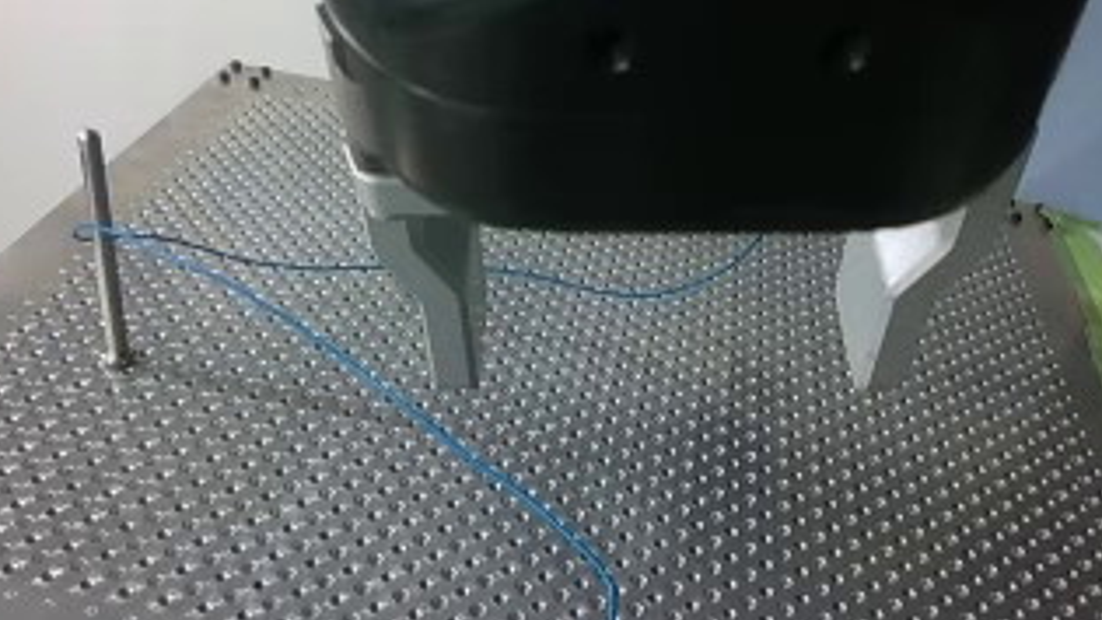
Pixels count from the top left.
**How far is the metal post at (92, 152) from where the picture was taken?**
58.6 centimeters

